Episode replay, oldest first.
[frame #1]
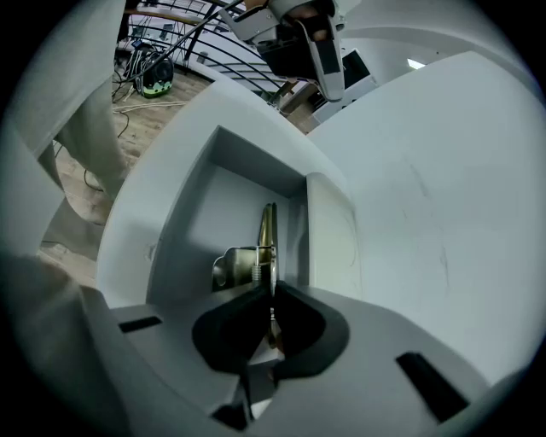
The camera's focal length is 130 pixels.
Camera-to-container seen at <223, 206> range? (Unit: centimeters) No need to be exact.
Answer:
14
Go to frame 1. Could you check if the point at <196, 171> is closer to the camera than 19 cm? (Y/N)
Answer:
Y
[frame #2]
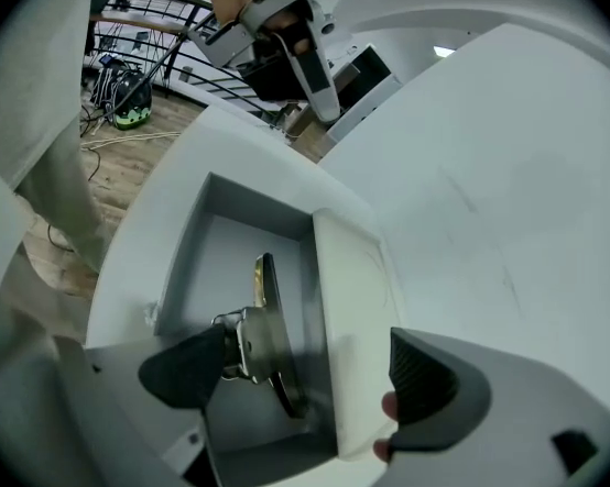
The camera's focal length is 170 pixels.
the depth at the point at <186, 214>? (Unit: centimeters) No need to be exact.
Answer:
16
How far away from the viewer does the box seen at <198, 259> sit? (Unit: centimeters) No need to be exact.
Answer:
14
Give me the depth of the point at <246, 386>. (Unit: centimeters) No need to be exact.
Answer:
11
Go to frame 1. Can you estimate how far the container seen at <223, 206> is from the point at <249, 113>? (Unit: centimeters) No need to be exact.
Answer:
23
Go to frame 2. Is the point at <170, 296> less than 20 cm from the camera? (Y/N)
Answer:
Y
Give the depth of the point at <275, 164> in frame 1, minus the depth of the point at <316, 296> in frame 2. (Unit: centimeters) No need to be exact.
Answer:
-2
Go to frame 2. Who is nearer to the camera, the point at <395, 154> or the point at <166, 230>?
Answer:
point at <166, 230>
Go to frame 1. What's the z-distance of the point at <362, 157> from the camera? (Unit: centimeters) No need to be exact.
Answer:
52
